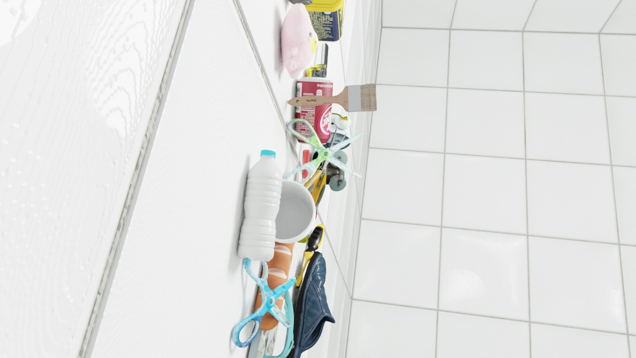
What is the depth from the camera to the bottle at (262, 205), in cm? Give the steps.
Opposite edges: (268, 149), (254, 260)
Actual size across the line of sight ≈ 13.8 cm
Size in pixels = √((268 - 254)² + (260 - 149)²) = 112 px
Focal length ≈ 460 px
Depth = focal length · actual size / size in pixels = 460 · 13.8 / 112 = 56.7 cm
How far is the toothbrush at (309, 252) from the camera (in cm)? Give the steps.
Opposite edges: (324, 227), (295, 285)
Actual size across the line of sight ≈ 14.3 cm
Size in pixels = √((324 - 295)² + (285 - 227)²) = 65 px
Depth = focal length · actual size / size in pixels = 460 · 14.3 / 65 = 101.2 cm
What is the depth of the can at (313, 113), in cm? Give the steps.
Opposite edges: (325, 78), (322, 143)
Actual size across the line of sight ≈ 11.5 cm
Size in pixels = √((325 - 322)² + (143 - 78)²) = 65 px
Depth = focal length · actual size / size in pixels = 460 · 11.5 / 65 = 81.4 cm
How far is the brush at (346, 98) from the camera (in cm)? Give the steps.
Opposite edges: (287, 101), (376, 98)
Actual size across the line of sight ≈ 14.3 cm
Size in pixels = √((376 - 287)² + (101 - 98)²) = 89 px
Depth = focal length · actual size / size in pixels = 460 · 14.3 / 89 = 73.9 cm
